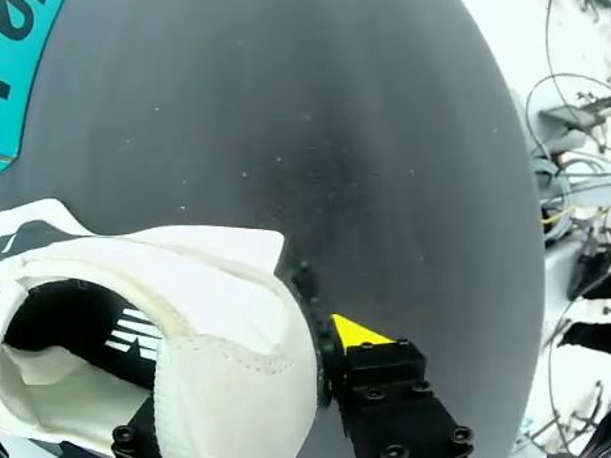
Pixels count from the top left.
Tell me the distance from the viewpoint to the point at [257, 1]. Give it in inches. 5.4
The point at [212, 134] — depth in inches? 5.4
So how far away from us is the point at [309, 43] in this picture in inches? 5.5
